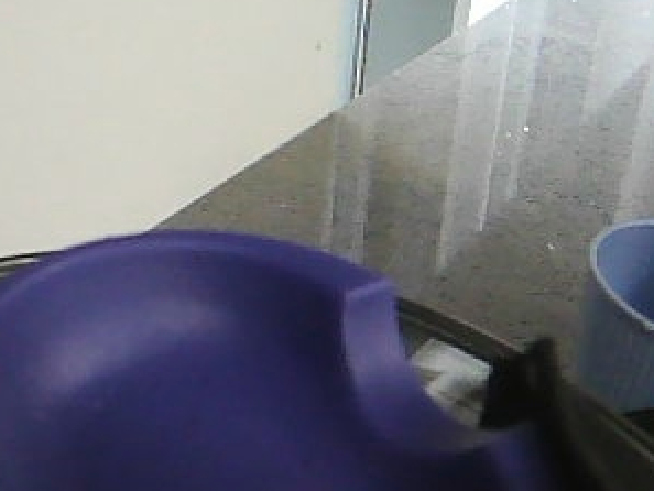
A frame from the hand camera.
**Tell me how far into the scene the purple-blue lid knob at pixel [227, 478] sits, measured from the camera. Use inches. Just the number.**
3.8

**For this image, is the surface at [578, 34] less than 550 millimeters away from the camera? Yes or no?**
No

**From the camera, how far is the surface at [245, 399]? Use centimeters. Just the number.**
10.3

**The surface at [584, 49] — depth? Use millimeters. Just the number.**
1016

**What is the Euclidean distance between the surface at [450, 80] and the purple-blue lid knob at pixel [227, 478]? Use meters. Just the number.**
0.853

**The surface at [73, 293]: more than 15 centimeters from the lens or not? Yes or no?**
No

